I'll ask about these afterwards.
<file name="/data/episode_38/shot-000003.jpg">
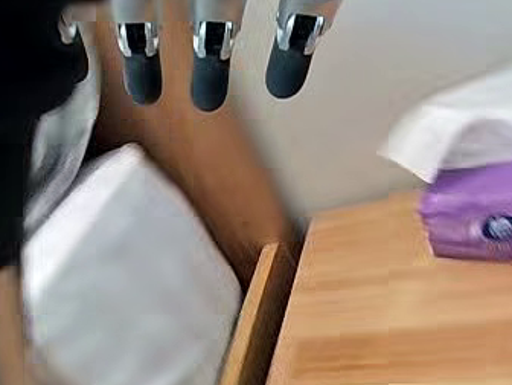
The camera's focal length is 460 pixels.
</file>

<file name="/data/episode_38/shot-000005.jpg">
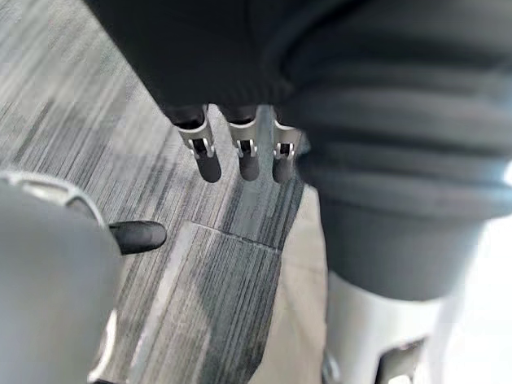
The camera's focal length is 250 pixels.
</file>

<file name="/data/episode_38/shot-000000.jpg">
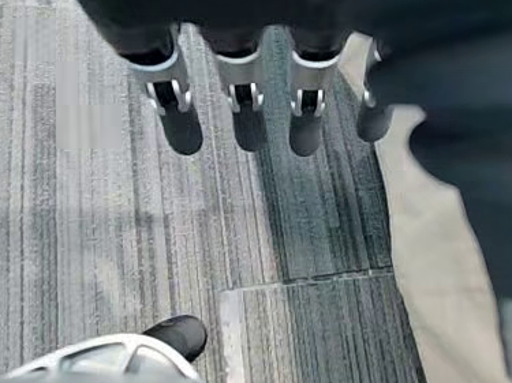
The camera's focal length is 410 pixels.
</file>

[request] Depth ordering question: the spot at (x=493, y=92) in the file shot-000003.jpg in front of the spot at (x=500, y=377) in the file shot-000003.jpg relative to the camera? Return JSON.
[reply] {"estimate": false}
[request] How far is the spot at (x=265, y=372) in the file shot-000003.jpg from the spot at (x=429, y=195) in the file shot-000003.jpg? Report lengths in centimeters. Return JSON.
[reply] {"estimate_cm": 24.3}
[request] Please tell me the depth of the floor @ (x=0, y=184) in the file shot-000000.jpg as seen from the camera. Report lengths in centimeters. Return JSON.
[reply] {"estimate_cm": 54.0}
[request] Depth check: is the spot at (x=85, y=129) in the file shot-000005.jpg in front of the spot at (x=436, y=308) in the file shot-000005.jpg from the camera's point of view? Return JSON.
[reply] {"estimate": false}
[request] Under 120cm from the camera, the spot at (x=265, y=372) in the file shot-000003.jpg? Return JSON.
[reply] {"estimate": true}
